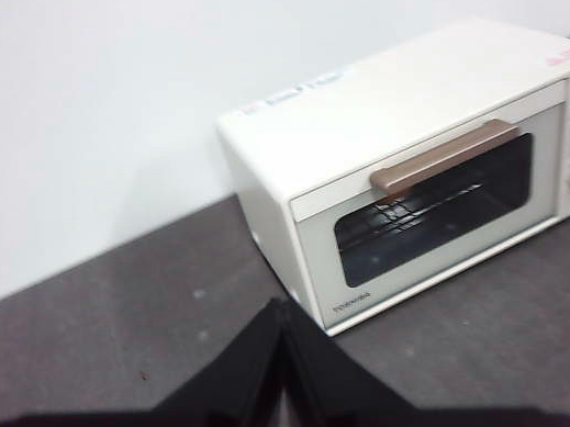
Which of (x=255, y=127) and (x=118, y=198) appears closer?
(x=255, y=127)

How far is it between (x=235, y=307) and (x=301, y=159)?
0.792 feet

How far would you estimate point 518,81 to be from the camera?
459 millimetres

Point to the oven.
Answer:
(422,164)

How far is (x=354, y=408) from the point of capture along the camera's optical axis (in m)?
0.077

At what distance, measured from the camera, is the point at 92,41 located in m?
0.637

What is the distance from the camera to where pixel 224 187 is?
2.675ft

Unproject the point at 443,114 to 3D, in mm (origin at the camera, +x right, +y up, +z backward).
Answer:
(141, 88, -446)

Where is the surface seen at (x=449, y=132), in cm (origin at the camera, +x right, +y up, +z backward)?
(14.2, 7.0, -43.3)

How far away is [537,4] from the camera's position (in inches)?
35.90

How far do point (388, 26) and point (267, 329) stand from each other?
78.3cm

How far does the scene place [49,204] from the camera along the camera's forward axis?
709 millimetres

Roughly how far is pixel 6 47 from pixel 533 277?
0.660m

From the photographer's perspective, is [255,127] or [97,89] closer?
[255,127]

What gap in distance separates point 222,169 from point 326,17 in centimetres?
28.1

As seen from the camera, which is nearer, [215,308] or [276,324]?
[276,324]

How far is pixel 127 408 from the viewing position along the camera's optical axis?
0.523 metres

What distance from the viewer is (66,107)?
0.659m
